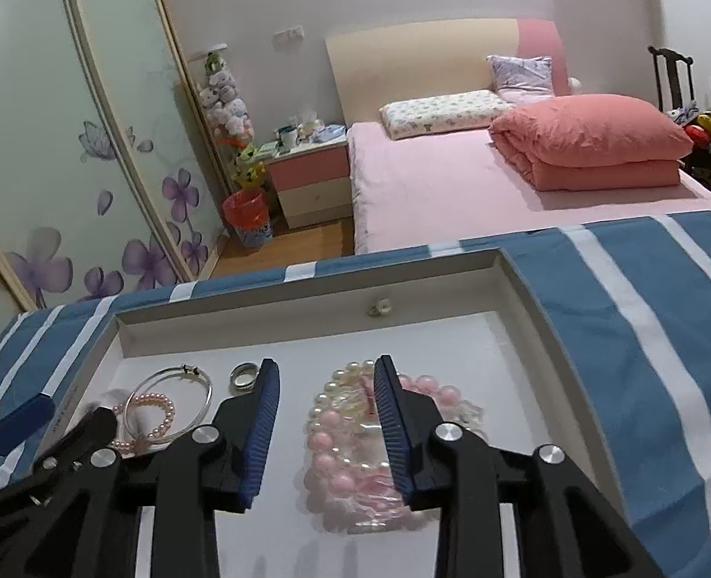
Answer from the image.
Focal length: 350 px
<question>distance camera the point at (171, 21)</question>
<answer>It's about 1.47 m away.</answer>
<question>The point at (174, 391) — depth?</question>
<answer>Depth: 0.23 m.</answer>
<question>Between the point at (339, 51) and the point at (415, 251), how far is it?</question>
<answer>Close to 1.90 m.</answer>
<question>Checking: how far is the point at (198, 74) from my camera right now?</question>
<answer>1.65 m from the camera.</answer>
<question>When you look at this picture and think about how far things are from the camera, which would you say is nearer, the point at (149, 106) or the point at (415, 251)?</question>
<answer>Should be the point at (415, 251).</answer>
<question>Please tell me the depth of the point at (342, 64) as seen from the camera.</question>
<answer>1.70 m.</answer>
<question>distance from camera to the point at (339, 51)?</question>
<answer>About 1.67 m.</answer>
<question>So how far is the point at (149, 106) from the point at (171, 21)?</question>
<answer>Estimated: 0.76 m.</answer>
